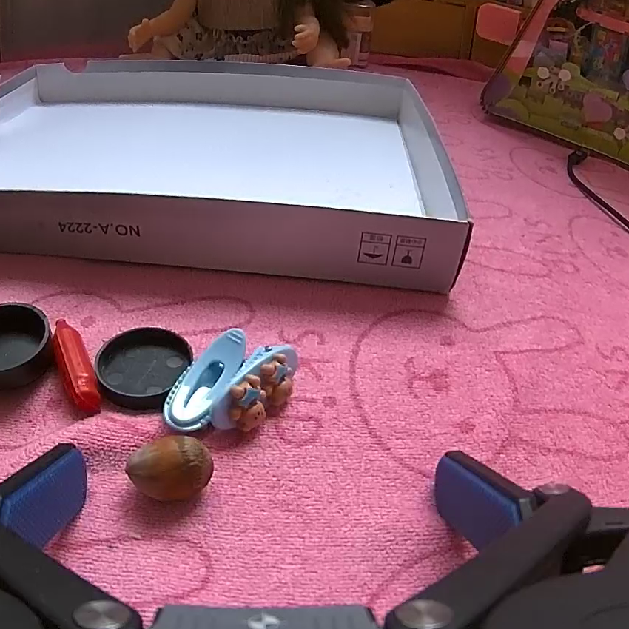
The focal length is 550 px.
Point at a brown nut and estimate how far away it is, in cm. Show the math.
Pixel: (170, 468)
Edges: (125, 468), (213, 468)
Size in pixels = 213 - 125 = 88 px
Physical size ≈ 2.5 cm
Depth = focal length · physical size / size in pixels = 550 · 2.5 / 88 = 15.6 cm
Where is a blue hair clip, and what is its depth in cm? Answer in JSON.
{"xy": [228, 390], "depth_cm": 16.3}
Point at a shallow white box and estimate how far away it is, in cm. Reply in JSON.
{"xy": [154, 238], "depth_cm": 22.5}
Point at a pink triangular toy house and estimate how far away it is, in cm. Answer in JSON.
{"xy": [605, 53], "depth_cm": 34.1}
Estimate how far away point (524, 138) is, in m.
0.396
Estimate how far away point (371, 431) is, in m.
0.172
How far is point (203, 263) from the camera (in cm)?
23.1
